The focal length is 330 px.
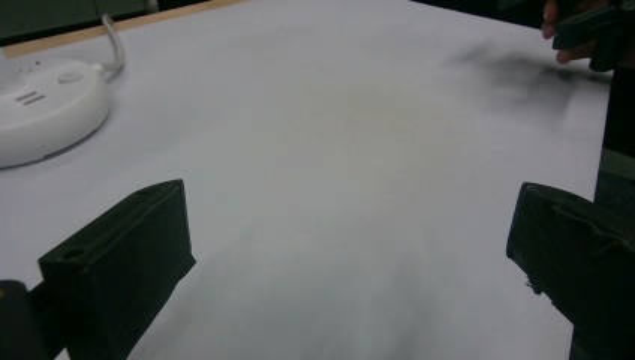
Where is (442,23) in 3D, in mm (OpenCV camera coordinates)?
(190, -238, 491)

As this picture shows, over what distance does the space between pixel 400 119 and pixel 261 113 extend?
121 mm

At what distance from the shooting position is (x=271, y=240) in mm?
184

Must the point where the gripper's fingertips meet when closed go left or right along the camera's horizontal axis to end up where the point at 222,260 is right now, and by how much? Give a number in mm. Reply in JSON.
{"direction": "left", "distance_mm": 60}

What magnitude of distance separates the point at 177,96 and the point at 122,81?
0.211ft

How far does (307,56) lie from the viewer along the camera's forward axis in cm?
37.2

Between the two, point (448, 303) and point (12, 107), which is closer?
point (448, 303)

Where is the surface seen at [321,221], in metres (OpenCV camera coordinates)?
(0.002, 0.025, 0.196)

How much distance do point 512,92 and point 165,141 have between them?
1.103ft

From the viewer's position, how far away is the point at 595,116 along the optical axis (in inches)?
12.09

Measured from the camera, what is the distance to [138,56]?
348mm

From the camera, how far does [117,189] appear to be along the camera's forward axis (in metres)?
0.204

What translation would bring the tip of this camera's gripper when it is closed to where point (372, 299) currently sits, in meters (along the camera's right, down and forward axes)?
(0.017, 0.052, 0.048)

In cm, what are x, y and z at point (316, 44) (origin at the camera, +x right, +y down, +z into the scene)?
(-0.1, -16.8, 40.1)

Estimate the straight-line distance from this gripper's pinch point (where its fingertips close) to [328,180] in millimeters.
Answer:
109

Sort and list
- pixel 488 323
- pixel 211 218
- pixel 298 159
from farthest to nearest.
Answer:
pixel 298 159 > pixel 211 218 > pixel 488 323

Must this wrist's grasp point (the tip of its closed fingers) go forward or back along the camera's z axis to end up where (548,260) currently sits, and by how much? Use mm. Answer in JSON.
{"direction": "back", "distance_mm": 38}

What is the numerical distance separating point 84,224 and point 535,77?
1.461 ft

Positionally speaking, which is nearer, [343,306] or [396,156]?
[343,306]

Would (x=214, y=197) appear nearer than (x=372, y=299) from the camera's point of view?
No

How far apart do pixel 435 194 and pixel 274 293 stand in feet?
0.409

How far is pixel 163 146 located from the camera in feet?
0.782

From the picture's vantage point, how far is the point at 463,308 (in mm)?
161

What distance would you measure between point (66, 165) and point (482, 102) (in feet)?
1.154

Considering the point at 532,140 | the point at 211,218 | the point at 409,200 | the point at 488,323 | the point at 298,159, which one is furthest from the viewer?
the point at 532,140

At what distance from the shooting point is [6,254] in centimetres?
16.7

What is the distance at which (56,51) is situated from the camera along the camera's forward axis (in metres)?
0.345
